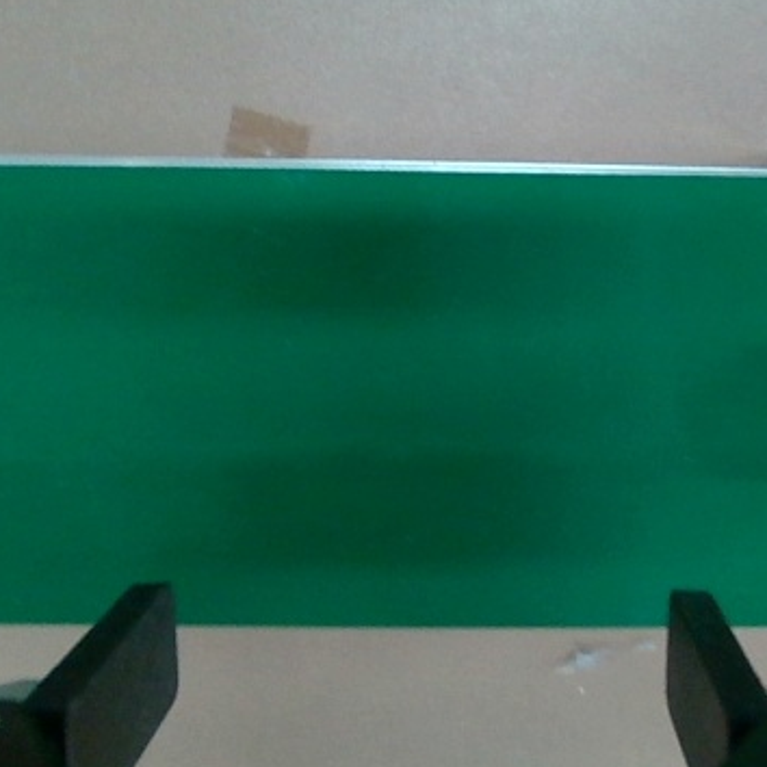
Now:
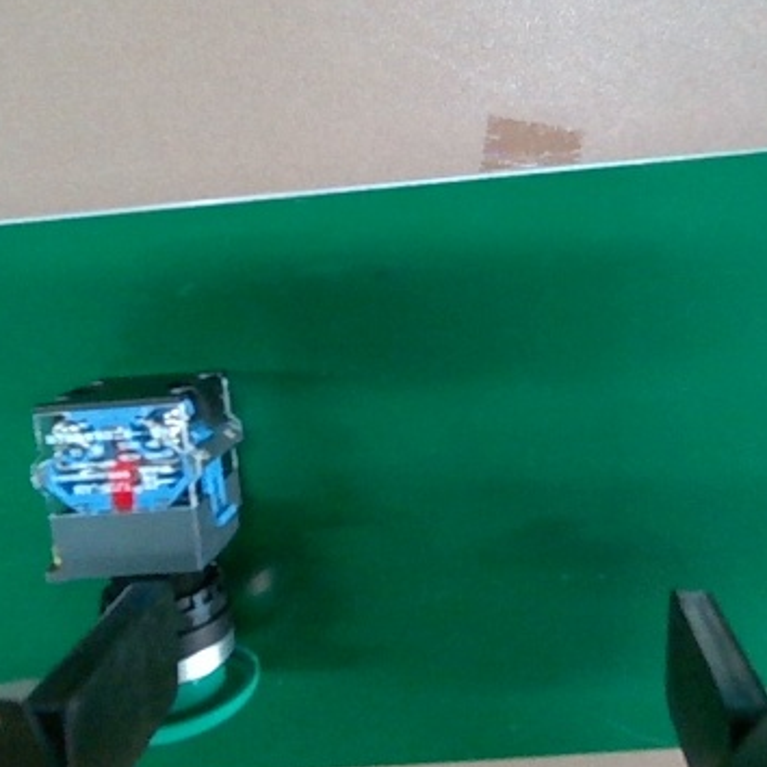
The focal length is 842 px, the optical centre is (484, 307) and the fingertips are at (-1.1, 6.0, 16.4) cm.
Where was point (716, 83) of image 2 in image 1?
[424, 99]
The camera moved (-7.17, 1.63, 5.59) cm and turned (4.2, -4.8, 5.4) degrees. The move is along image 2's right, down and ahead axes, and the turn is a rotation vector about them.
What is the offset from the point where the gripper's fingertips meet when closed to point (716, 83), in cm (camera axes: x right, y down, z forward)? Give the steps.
Match in image 1: (424, 99)
Lens distortion: small
Without the rotation = (424, 99) rotated by (-4.2, 4.8, -5.4) degrees = (479, 167)
Disparity in x = 479 - 716 = -237 px
Pixels from centre = 479 - 484 = -5 px
Depth = (focal length * move right - pixels from centre * move ahead) / disparity = (842 * (-7.17) - (-5) * 5.59) / (-237) = (-6037.14 - (-27.95)) / (-237) = -6009.19 / (-237) = 25.4 cm
Right of the camera = (x - centre x) * depth / focal length = (716 - 484) * 25.4 / 842 = 7.0 cm
Down from the camera = (y - centre y) * depth / focal length = (83 - 307) * 25.4 / 842 = -6.8 cm
From the fingertips = (right, down, depth) - fingertips = (7.0, -6.8, 25.4) - (-1.1, 6.0, 16.4) = (8.1, -12.8, 9.0) cm
Between the fingers? no
